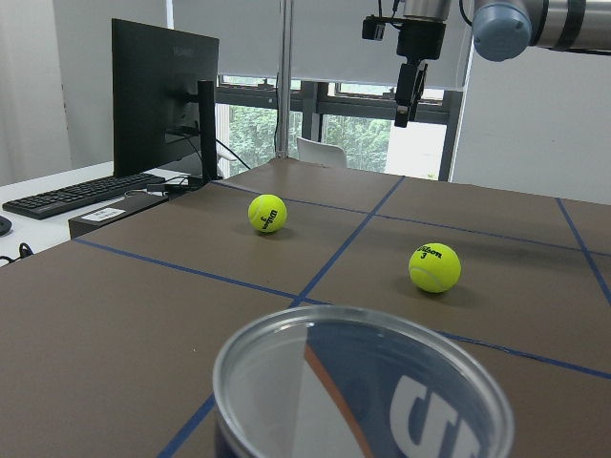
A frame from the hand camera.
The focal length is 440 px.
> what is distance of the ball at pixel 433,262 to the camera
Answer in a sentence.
From the viewpoint of this photo, the ball at pixel 433,262 is 58.7 centimetres away.
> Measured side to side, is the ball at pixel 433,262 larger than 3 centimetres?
Yes
